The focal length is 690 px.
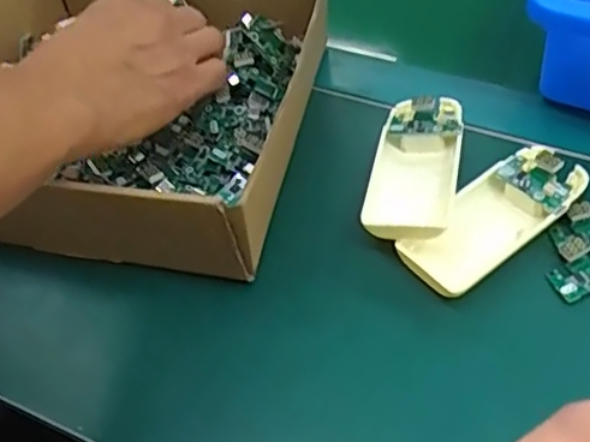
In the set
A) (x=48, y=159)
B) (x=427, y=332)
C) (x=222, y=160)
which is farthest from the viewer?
(x=222, y=160)

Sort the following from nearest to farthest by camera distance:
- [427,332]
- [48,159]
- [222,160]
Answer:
[48,159], [427,332], [222,160]

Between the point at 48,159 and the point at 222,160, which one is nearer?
the point at 48,159

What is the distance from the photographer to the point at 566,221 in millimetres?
359

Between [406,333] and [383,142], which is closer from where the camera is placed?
[406,333]

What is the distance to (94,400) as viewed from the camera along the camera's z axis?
14.67 inches

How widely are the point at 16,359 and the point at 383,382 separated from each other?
191mm

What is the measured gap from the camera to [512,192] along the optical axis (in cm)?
37.3

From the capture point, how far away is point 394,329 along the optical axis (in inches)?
13.85

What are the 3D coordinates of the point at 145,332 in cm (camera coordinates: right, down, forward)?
(-8.1, 6.0, 37.3)

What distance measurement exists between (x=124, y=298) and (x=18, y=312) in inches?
2.11

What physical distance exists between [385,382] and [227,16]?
0.262 metres

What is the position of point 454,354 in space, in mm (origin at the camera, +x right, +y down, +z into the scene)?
(79, 66, 340)

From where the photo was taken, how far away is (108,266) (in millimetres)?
369

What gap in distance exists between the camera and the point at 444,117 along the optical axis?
38.9 cm

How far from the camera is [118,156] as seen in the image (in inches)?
15.43

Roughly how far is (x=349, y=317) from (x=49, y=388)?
0.164 meters

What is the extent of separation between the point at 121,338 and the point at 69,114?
13.4 cm

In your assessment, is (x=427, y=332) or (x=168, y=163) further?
(x=168, y=163)

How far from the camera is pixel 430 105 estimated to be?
397 millimetres

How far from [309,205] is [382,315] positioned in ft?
0.238

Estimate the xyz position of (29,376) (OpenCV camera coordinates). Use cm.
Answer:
(-14.0, 8.2, 36.2)

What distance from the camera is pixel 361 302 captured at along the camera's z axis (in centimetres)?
35.9
